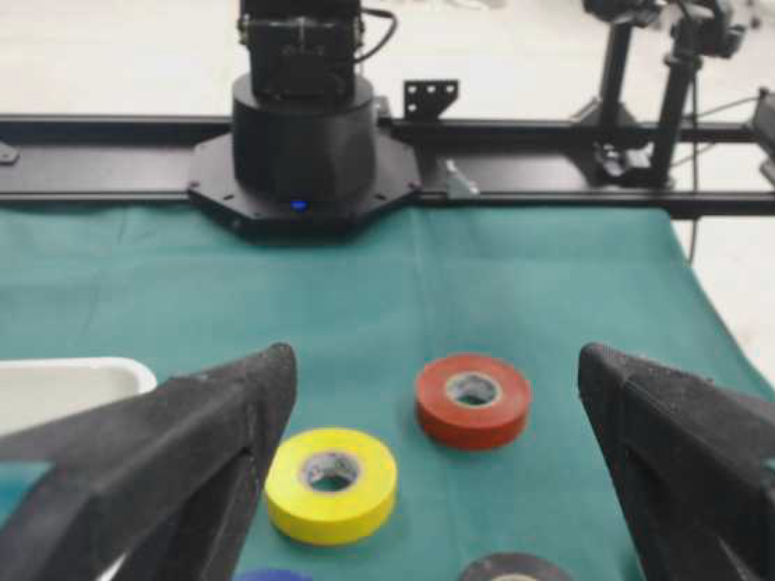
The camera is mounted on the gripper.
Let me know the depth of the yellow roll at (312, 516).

47.7 cm

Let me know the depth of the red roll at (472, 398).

58.7 cm

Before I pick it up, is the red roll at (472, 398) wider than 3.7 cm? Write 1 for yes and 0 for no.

1

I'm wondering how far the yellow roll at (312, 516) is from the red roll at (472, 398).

15.3 cm

